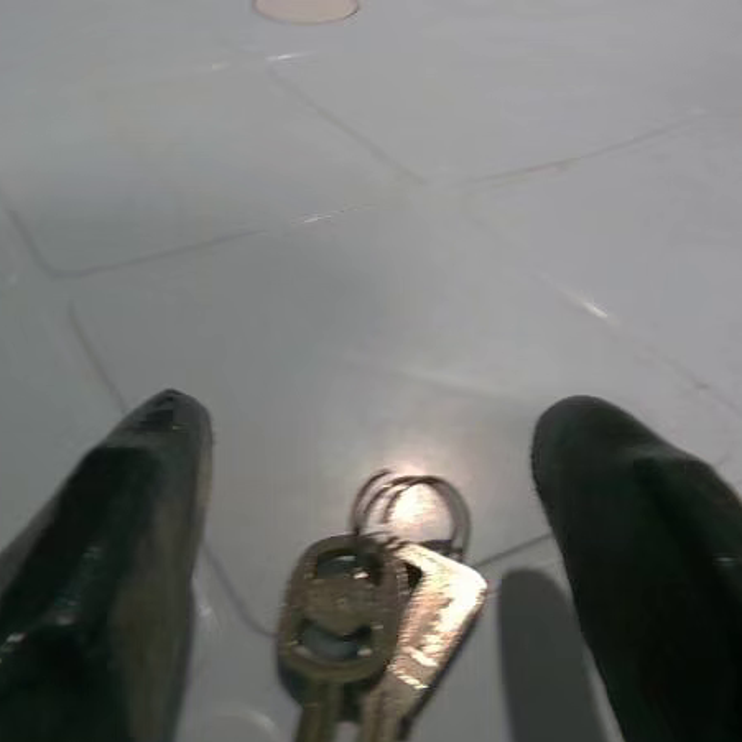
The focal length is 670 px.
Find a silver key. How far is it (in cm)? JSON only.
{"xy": [347, 588], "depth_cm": 10.2}
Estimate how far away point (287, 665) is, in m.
0.094
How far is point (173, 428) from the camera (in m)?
0.094
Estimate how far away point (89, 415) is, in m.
0.126
